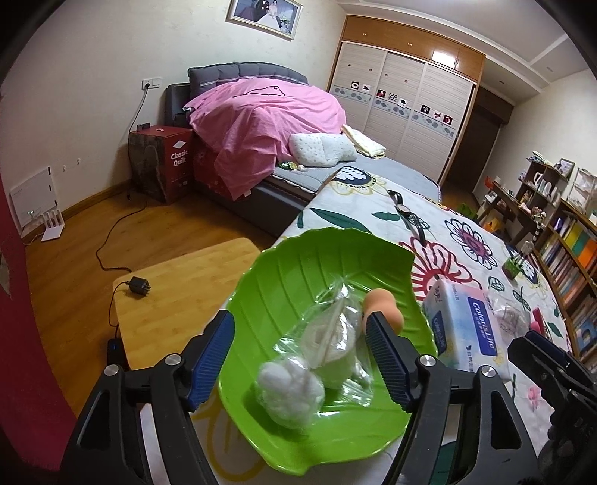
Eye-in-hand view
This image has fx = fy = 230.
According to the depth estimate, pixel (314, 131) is 1.55 m from the camera.
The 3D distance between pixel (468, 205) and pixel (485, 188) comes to 0.85 m.
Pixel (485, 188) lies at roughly 3.30 m from the camera.
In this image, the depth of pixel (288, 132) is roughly 1.34 m.
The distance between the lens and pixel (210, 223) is 1.41 m.
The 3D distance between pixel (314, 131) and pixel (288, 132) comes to 0.31 m.
